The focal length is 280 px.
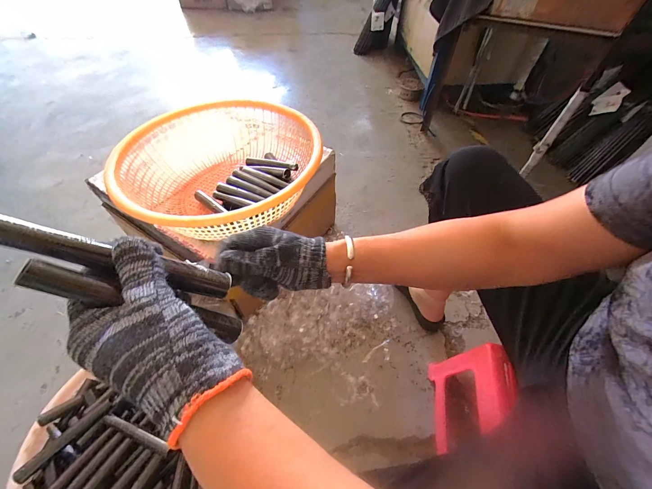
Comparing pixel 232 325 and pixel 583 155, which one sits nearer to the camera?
pixel 232 325

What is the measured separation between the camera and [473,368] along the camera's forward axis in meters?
0.518

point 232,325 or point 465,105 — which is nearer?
point 232,325

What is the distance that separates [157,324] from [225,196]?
1.526 ft

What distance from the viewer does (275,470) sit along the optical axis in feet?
0.517

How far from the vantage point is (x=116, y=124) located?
1280 mm

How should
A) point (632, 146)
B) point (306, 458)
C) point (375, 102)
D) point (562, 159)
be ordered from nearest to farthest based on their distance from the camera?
point (306, 458), point (632, 146), point (562, 159), point (375, 102)

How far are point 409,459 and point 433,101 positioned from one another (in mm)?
1499

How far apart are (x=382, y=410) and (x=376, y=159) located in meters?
0.920

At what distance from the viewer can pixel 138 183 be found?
0.597 metres

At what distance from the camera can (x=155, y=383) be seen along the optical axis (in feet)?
0.508

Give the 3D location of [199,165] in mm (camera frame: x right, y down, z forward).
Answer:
(-319, -198, 709)

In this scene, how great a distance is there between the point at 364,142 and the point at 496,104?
2.708ft

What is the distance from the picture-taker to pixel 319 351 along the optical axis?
71.4cm

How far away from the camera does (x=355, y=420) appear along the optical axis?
2.089 feet

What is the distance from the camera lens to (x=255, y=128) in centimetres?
72.2

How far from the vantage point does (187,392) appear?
15.6 centimetres

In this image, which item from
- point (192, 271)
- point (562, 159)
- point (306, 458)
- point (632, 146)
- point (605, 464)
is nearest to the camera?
point (306, 458)

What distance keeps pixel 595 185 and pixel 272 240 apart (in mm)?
298

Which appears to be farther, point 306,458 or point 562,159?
point 562,159

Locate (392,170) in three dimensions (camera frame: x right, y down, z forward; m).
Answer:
(0.275, -0.307, 1.163)

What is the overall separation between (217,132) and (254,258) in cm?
55.6

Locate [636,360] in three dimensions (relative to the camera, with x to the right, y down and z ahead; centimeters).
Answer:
(22.6, 8.4, 20.4)
